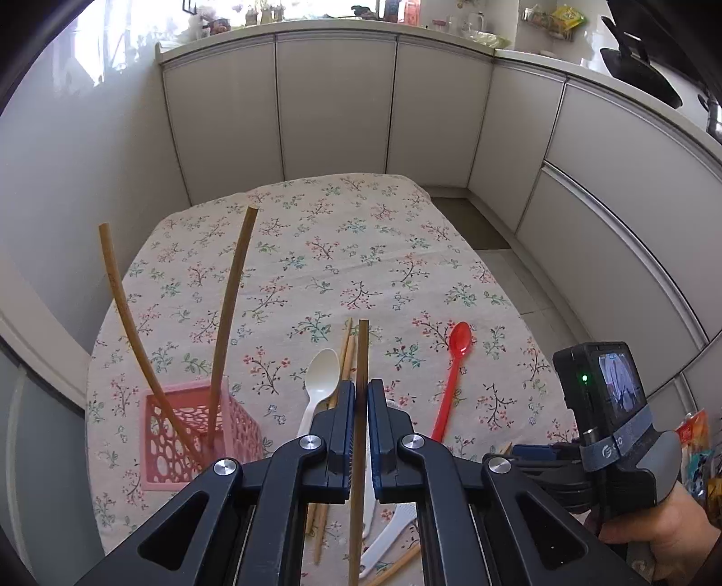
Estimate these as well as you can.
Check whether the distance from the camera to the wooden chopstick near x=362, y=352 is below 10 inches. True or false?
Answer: true
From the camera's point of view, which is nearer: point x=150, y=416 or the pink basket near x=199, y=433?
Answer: point x=150, y=416
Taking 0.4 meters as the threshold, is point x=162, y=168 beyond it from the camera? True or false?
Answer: true
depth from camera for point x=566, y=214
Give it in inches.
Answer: 25.1 inches
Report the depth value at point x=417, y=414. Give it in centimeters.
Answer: 26.8 centimeters
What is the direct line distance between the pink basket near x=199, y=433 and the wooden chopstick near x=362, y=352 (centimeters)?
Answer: 20.7 centimeters
